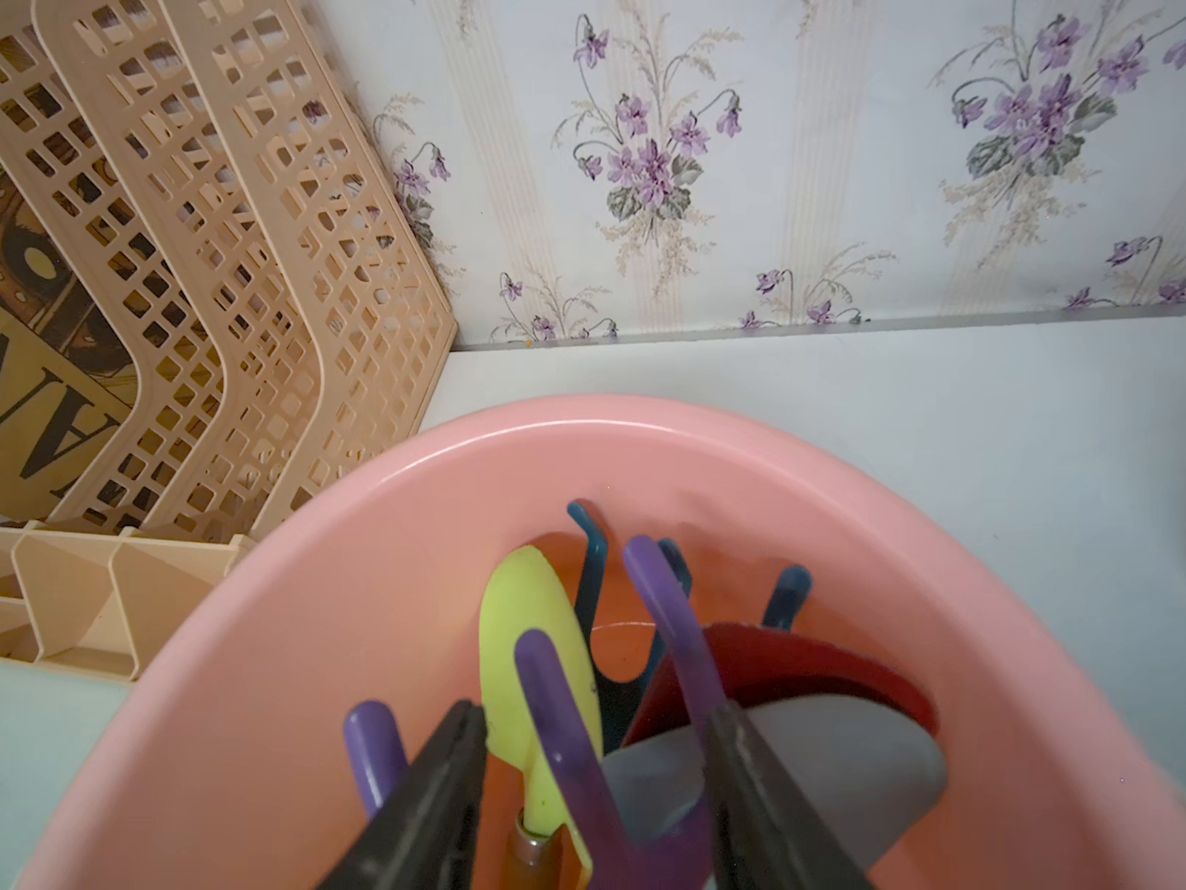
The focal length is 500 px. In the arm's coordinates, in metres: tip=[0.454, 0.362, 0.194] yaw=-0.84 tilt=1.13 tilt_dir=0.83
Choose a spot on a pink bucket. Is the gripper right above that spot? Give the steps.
Pink bucket: at (211, 795)
Spot straight below the gripper: (670, 804)
Gap right in the image ≈ -0.106 m
Gap up in the image ≈ -0.007 m
Image right, in the arm's axes = (cos(yaw), sin(yaw)) = (cos(-0.84), sin(-0.84)) = (0.667, -0.745)
Image up, in the arm's axes = (-sin(yaw), cos(yaw)) = (0.745, 0.667)
Move = gap right × image right + gap up × image up = -0.106 × (0.667, -0.745) + (-0.007) × (0.745, 0.667) = (-0.076, 0.074) m
Target = tip + move = (0.454, 0.362) + (-0.076, 0.074) = (0.378, 0.436) m
Distance to move = √((-0.076)² + 0.074²) = 0.106 m
Lined up (within 0.02 m)? 0.106 ≥ 0.02, so no
